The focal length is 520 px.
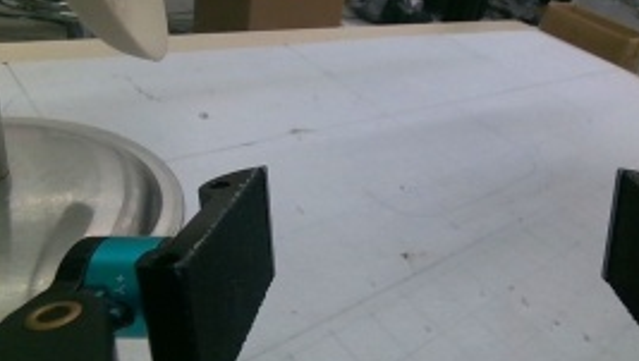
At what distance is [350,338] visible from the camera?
0.20 m

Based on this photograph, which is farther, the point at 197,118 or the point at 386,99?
the point at 386,99

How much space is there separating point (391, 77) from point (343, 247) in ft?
0.73

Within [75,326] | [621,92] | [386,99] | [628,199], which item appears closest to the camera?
[75,326]

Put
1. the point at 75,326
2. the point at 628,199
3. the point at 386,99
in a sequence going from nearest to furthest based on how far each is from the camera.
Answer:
the point at 75,326, the point at 628,199, the point at 386,99

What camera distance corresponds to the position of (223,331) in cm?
8.1

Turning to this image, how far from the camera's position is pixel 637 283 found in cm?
8.4

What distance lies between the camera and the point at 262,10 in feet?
5.75

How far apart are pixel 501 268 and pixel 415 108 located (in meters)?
0.17

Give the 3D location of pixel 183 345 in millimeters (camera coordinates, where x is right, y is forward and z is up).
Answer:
(-18, 72, -22)

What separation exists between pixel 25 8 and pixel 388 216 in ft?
3.38

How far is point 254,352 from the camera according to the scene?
7.58 inches

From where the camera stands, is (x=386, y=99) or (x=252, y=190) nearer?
(x=252, y=190)

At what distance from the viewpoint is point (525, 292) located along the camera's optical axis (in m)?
0.24

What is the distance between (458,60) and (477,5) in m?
1.33

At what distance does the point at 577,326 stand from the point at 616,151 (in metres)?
0.23

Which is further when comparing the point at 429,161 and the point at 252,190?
the point at 429,161

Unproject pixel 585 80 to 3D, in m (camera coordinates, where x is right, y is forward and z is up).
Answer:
(0.290, 0.533, 0.110)

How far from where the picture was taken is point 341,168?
303 millimetres

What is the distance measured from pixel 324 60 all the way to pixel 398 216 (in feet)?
0.67

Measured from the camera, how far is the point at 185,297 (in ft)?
0.23

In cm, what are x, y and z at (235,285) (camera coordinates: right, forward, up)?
(-1.3, 8.6, -1.7)

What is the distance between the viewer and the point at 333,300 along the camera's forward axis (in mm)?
218
